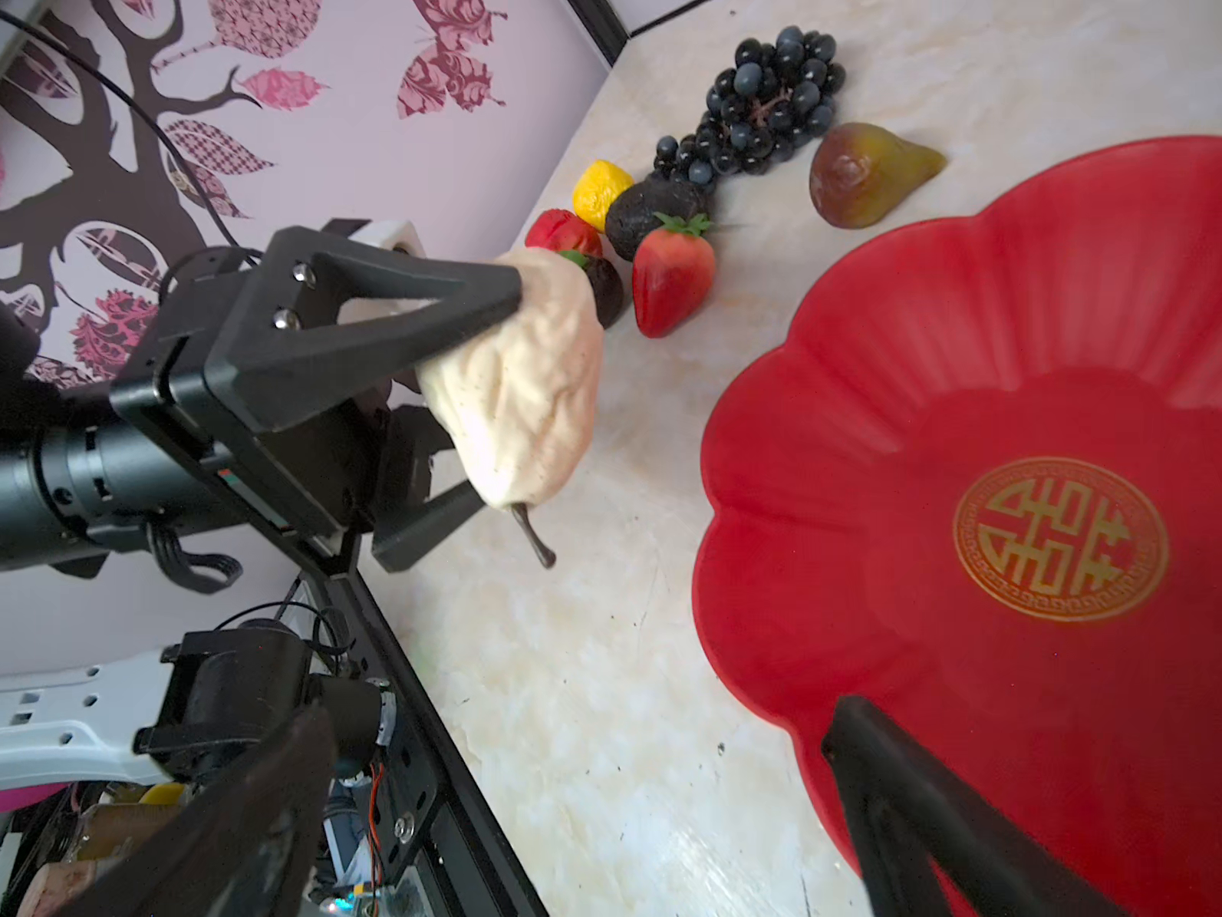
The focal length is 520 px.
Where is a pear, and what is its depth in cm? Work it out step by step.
Location: (868, 166)
Edges: (835, 127), (897, 204)
Apparent size = sqrt((897 - 835)^2 + (204 - 127)^2) = 99 px
Physical size ≈ 5.4 cm
Depth = focal length * physical size / apparent size = 520 * 5.4 / 99 = 28.4 cm
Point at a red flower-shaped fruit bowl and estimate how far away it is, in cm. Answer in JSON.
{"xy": [1022, 458], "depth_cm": 21.4}
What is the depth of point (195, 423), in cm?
14.2
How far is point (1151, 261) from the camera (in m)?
0.189
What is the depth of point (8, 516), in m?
0.165
